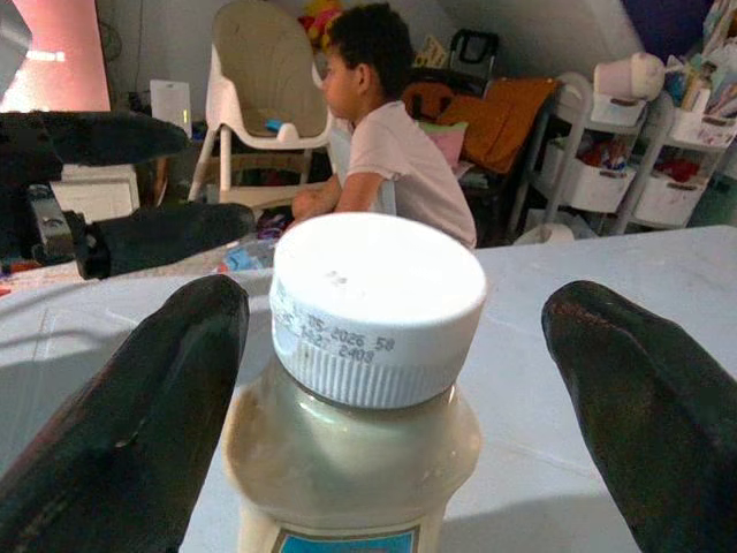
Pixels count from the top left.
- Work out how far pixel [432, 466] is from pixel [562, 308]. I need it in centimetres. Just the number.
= 4.0
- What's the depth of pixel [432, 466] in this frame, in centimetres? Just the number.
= 8.9
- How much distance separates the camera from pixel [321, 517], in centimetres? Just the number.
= 8.5
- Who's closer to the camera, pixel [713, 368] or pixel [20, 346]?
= pixel [713, 368]
